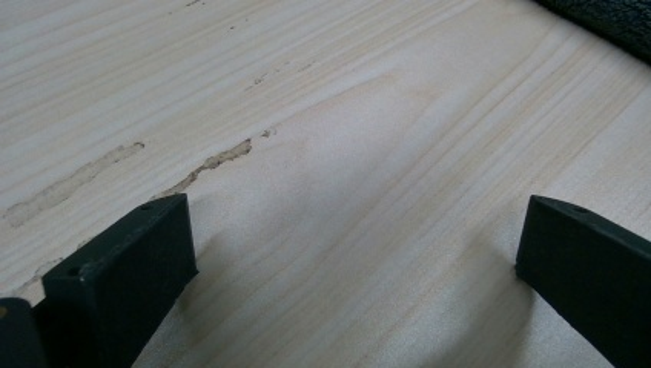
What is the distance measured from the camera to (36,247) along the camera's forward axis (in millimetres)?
101

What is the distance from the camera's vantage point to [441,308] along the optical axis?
3.64 inches

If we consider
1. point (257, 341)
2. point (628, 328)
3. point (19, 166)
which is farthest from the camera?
point (19, 166)

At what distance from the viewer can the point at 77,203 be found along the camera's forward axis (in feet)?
0.351

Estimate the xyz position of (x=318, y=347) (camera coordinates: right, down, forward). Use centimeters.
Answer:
(-0.2, 4.3, 8.8)

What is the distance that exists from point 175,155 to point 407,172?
0.080 meters

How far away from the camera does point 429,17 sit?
146 mm

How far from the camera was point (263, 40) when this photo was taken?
0.460 ft

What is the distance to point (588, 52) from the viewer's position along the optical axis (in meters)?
0.137

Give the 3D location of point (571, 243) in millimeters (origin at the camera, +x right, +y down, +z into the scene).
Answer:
(53, 13, 71)

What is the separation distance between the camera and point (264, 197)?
10.8cm

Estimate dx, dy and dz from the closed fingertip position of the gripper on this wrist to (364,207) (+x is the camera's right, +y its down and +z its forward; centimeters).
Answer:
(0.3, 0.0, -0.7)

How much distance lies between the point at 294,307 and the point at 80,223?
0.073 m

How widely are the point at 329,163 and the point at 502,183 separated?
5.8 cm

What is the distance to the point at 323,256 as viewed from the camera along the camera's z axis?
0.325ft

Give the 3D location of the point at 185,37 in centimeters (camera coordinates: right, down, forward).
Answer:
(-6.0, -6.3, 14.1)

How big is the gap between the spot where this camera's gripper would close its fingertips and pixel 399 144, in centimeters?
2.7

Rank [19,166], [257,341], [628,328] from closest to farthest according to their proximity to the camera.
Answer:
[628,328] < [257,341] < [19,166]

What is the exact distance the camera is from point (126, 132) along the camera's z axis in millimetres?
119

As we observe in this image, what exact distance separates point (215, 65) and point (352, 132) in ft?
0.208

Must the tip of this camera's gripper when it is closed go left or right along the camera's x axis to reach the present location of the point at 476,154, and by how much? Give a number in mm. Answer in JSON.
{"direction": "right", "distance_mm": 43}

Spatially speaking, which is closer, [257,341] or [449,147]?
[257,341]

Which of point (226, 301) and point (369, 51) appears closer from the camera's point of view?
point (226, 301)

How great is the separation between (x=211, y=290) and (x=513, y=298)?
8.6 centimetres

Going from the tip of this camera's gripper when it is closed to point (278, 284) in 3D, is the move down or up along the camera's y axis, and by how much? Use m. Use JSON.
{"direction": "down", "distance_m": 0.021}

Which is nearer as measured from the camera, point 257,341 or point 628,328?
point 628,328

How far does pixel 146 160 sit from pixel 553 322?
13.5 cm
